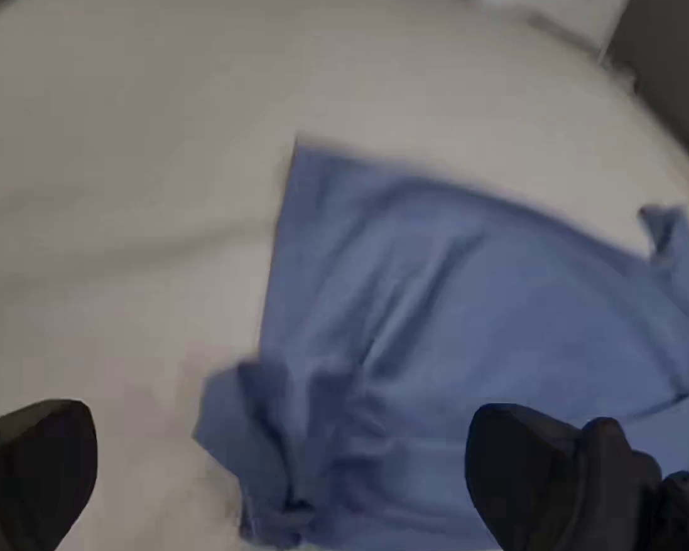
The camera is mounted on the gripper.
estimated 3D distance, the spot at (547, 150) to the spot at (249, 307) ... 435 millimetres.
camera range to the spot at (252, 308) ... 220 millimetres.
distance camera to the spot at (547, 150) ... 420 millimetres.
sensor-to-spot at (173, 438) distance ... 170 millimetres.
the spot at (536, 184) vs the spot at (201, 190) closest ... The spot at (201, 190).
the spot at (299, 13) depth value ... 492 millimetres.
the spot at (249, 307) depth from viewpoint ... 220 millimetres.
